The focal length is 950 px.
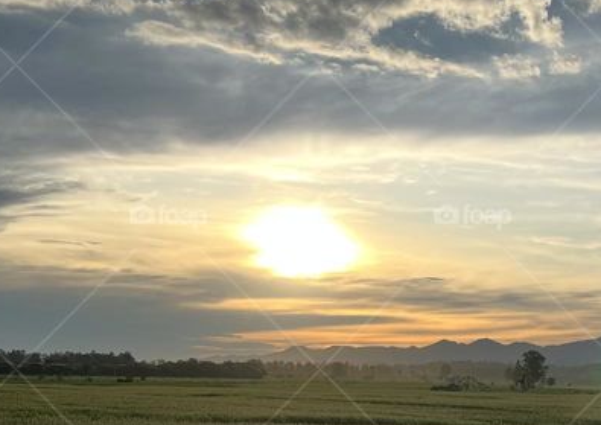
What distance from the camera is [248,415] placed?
49.5m

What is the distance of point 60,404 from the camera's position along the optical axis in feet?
177

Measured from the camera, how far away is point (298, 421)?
154ft

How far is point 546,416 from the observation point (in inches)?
2069

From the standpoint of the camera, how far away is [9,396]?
61.9m

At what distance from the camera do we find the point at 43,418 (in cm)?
4197

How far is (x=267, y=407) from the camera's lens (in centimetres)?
5612

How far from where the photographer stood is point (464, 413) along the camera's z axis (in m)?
54.5

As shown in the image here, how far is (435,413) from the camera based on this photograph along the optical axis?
54.4m
